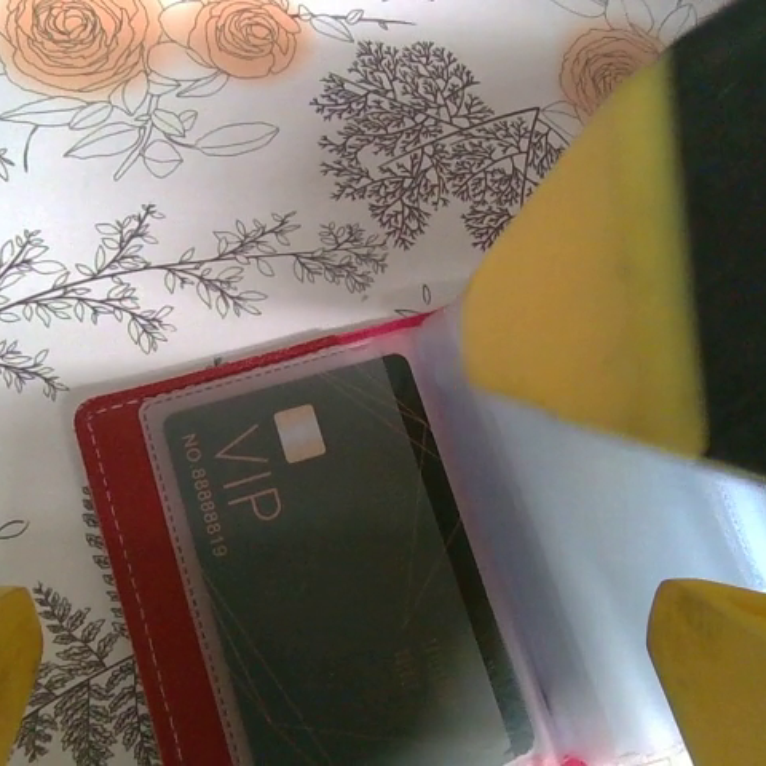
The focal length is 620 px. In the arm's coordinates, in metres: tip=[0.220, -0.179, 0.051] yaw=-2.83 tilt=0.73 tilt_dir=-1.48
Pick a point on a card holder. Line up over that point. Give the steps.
Card holder: at (377, 565)
Where the gripper would land: (313, 594)
Gap right in the picture: about 0.013 m
Gap up in the picture: about 0.005 m
Picture right, in the arm's axes = (cos(yaw), sin(yaw)) = (cos(-2.83), sin(-2.83)) = (-0.952, -0.307)
Picture up, in the arm's axes = (-sin(yaw), cos(yaw)) = (0.307, -0.952)
Move = gap right * picture right + gap up * picture up = 0.013 * (-0.952, -0.307) + 0.005 * (0.307, -0.952) = (-0.011, -0.009) m
Goal = tip + move = (0.220, -0.179) + (-0.011, -0.009) = (0.209, -0.188) m
Length of the move = sqrt((-0.011)^2 + (-0.009)^2) = 0.014 m
Lined up before the move (within 0.02 m)? 0.014 < 0.02, so yes
